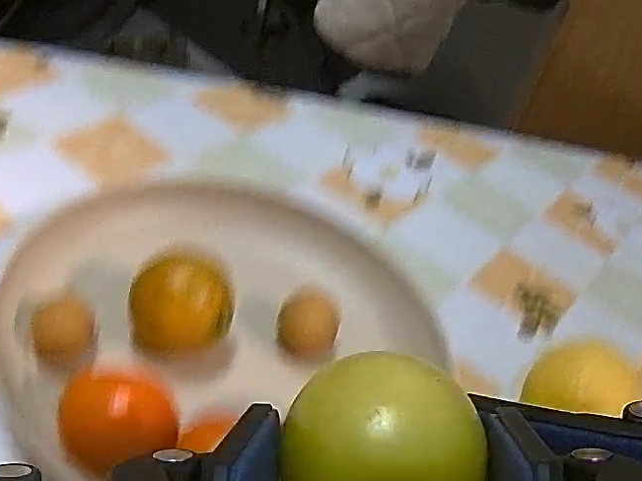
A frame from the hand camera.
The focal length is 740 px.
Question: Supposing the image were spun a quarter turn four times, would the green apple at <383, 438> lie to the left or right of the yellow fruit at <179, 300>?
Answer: right

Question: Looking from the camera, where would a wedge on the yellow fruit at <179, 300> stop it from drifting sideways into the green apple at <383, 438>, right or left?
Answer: right

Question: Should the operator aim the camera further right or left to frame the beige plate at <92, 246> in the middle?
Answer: left

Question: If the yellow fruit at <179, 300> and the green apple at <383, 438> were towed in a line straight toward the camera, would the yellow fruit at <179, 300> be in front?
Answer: no

